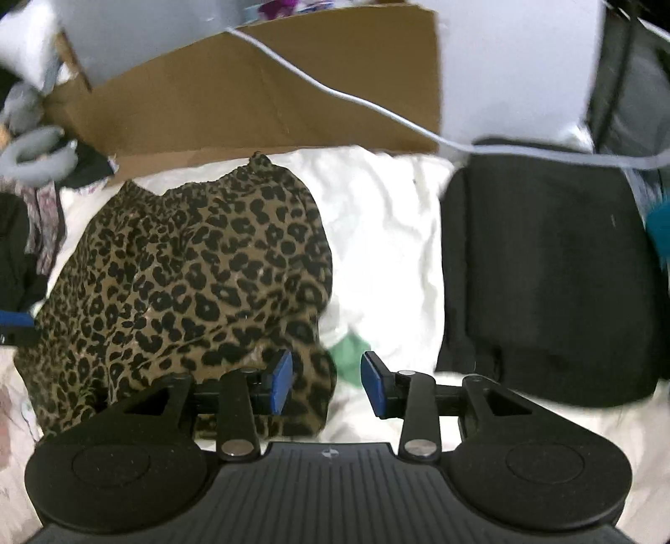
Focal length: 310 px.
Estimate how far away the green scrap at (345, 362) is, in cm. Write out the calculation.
True span: about 3.9 cm
Edges: (342, 380), (353, 332)
Span in the image = sqrt((353 - 342)^2 + (380 - 332)^2) = 49 px
Depth = focal length * true span / span in the image = 310 * 3.9 / 49 = 24.7 cm
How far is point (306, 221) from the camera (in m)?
0.31
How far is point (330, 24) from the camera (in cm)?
27.1
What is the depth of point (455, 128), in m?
0.34
